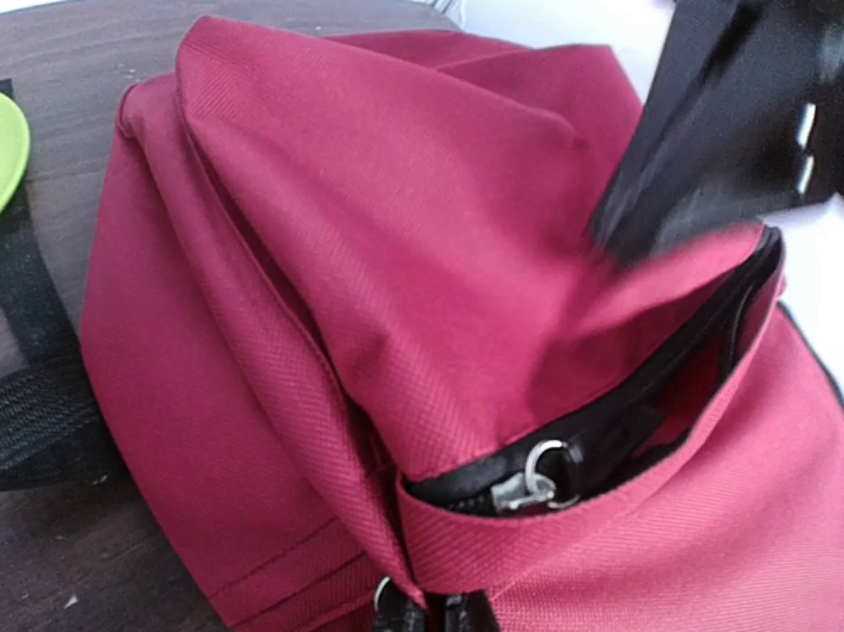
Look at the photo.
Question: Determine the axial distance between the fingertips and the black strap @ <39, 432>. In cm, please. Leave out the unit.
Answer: 2.7

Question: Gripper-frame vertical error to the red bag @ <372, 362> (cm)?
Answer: up 4.7

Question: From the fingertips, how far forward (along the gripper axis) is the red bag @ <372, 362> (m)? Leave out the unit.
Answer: 0.015

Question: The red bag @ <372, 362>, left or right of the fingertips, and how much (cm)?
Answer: left 1.2

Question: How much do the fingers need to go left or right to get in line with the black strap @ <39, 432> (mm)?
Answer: left 126

